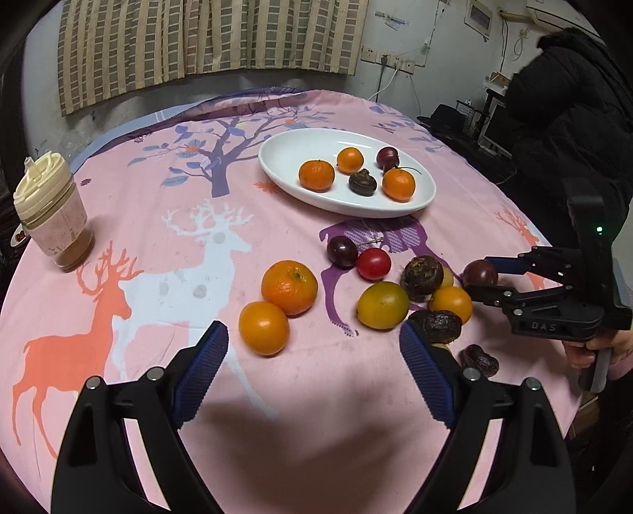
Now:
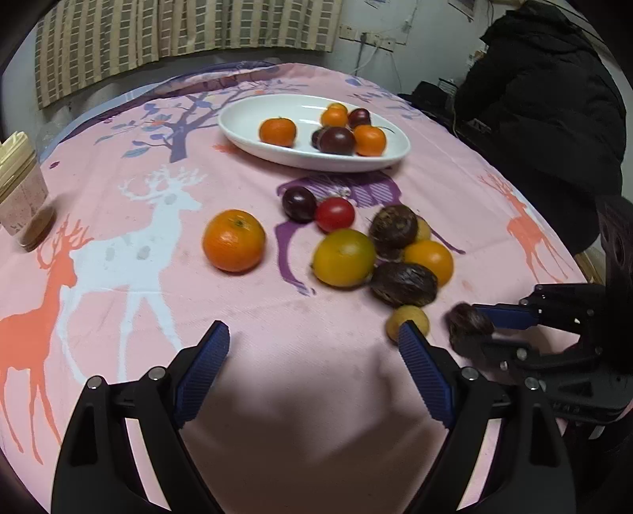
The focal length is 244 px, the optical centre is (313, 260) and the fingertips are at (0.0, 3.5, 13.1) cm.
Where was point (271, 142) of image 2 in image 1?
[311, 186]
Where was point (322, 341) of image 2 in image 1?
[363, 374]
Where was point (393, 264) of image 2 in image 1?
[424, 312]
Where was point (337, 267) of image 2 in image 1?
[379, 315]
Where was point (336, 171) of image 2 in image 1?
[371, 217]
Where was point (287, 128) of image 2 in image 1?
[326, 172]
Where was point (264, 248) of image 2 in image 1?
[316, 295]
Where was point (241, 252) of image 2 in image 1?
[299, 300]
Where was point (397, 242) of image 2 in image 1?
[425, 288]
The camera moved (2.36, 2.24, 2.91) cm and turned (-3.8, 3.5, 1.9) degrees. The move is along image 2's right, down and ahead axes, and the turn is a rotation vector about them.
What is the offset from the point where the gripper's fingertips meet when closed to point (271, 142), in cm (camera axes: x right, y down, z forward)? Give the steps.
In image 1: (311, 186)
Lens distortion: too large to triangulate
Estimated depth: about 24.1 cm
Right of the camera: about -4.6 cm
Down from the camera: about -12.9 cm
From the fingertips = (right, down, depth) - fingertips = (-4.6, -12.9, 24.1) - (0.0, 3.5, 13.1) = (-4.6, -16.4, 11.0) cm
Would the fingertips close on that exact spot? no
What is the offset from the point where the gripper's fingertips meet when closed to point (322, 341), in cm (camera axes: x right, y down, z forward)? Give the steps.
In image 1: (363, 374)
Lens distortion: too large to triangulate
Estimated depth: about 13.5 cm
Right of the camera: about 0.5 cm
Down from the camera: about 4.7 cm
From the fingertips = (right, down, depth) - fingertips = (0.5, 4.7, 13.5) - (0.0, 3.5, 13.1) = (0.5, 1.2, 0.4) cm
Would the fingertips close on that exact spot? maybe
